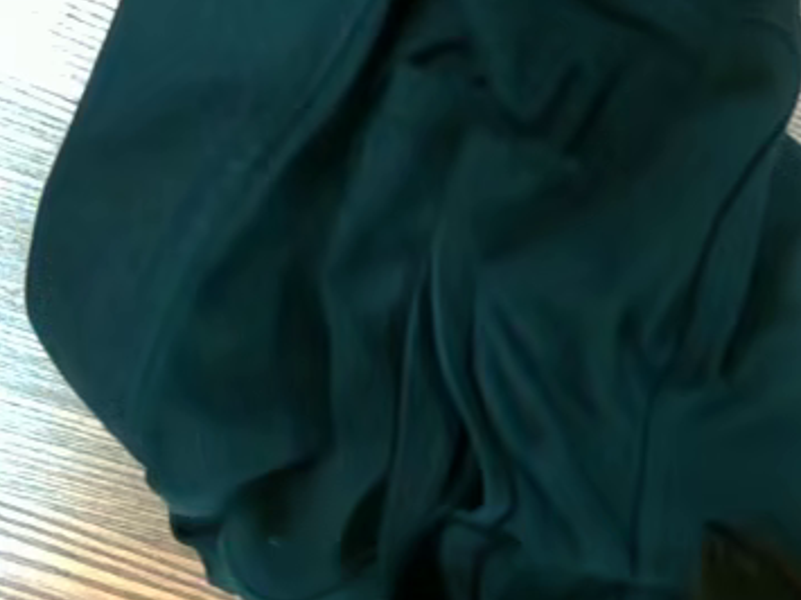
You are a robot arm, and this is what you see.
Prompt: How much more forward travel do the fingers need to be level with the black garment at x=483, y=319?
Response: That'd be 115 millimetres.

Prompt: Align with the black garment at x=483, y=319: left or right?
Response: That's right.

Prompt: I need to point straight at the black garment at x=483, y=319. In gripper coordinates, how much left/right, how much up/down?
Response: Go 41 millimetres right and 25 millimetres down.

